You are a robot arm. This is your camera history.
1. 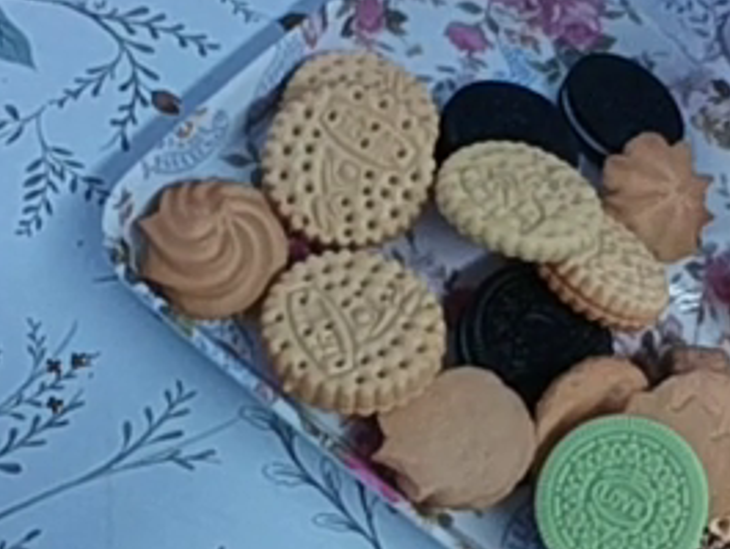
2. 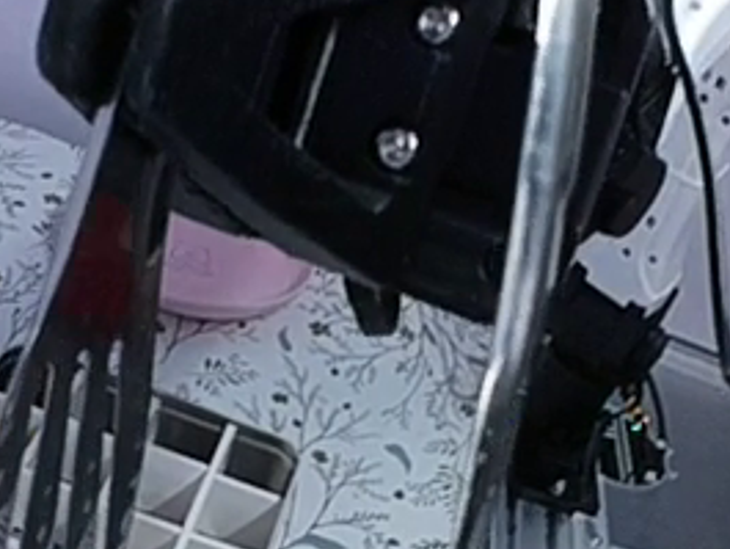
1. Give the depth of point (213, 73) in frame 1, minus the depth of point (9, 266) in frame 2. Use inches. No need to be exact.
-15 in
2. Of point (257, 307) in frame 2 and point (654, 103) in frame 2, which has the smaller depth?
Point (654, 103) in frame 2
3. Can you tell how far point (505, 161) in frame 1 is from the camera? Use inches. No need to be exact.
11 in
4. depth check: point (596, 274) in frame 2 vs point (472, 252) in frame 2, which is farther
Point (596, 274) in frame 2
